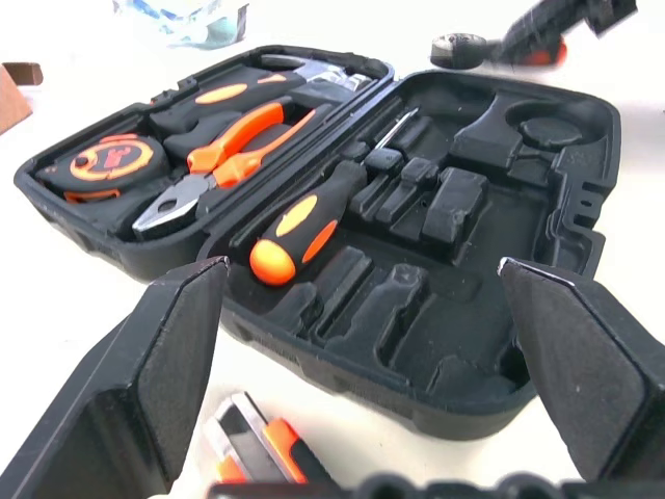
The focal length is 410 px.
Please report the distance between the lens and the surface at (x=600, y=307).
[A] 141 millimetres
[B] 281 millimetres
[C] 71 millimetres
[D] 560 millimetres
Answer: [C] 71 millimetres
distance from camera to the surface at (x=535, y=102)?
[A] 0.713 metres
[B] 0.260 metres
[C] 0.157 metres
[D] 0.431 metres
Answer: [B] 0.260 metres
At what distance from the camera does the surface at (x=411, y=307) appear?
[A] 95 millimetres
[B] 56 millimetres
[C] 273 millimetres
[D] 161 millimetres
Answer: [D] 161 millimetres
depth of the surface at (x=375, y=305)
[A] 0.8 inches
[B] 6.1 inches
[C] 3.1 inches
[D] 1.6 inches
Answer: [B] 6.1 inches
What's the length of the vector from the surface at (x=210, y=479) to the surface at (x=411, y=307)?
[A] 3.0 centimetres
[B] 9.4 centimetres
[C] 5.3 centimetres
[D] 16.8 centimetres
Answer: [B] 9.4 centimetres
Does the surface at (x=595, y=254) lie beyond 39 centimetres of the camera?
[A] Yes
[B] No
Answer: [B] No
